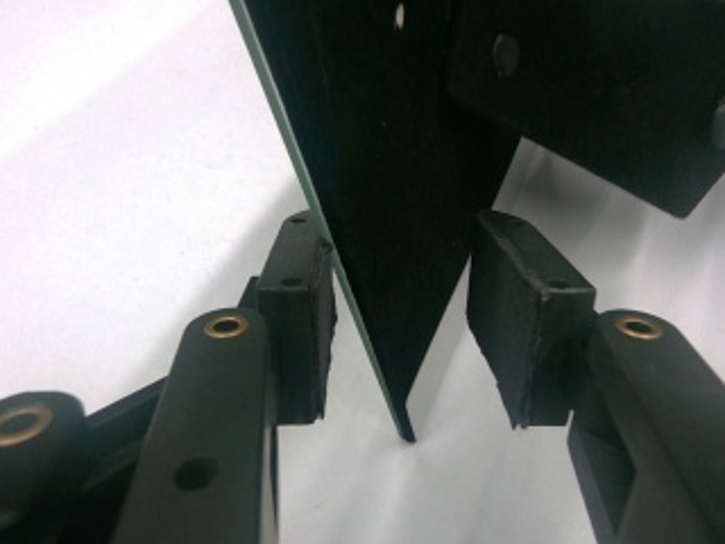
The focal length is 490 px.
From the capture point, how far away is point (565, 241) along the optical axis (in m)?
0.192

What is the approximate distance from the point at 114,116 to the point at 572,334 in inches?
9.94

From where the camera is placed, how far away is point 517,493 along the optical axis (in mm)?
140

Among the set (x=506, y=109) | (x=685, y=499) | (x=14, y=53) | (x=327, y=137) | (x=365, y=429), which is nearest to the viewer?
(x=685, y=499)

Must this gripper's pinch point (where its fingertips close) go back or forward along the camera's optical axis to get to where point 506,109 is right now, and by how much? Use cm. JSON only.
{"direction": "forward", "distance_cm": 2.1}

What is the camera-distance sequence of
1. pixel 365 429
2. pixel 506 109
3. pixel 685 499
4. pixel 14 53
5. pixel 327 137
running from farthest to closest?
pixel 14 53
pixel 365 429
pixel 506 109
pixel 327 137
pixel 685 499

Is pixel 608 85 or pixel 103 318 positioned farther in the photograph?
pixel 103 318

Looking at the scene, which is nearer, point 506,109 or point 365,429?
point 506,109

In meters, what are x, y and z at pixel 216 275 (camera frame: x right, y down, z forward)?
(-0.056, 0.001, 0.191)

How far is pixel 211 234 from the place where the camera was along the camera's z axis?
0.664ft

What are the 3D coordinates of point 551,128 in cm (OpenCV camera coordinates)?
(5.3, -4.0, 13.6)

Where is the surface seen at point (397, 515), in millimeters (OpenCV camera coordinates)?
(10, 69, 139)

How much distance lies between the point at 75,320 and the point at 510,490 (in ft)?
0.525

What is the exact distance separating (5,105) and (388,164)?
263mm

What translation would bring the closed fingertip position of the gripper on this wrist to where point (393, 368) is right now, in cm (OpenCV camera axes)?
(0.1, 3.1, 2.5)

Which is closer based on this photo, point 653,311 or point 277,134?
point 653,311

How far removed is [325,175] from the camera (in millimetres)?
86

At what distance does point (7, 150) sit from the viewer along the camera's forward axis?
0.788 ft

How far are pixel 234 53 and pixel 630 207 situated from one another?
0.733 feet

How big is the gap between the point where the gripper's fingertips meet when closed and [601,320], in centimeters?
4.6

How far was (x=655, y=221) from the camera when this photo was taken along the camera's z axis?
0.642 feet

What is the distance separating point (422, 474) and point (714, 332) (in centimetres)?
11.3

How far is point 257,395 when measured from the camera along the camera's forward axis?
62 millimetres

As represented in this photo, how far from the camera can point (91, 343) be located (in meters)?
0.176

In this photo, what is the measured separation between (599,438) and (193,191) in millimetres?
193

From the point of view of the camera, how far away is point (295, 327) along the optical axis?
0.080m

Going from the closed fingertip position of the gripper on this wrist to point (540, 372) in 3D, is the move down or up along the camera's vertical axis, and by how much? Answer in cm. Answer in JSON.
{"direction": "down", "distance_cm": 2.1}
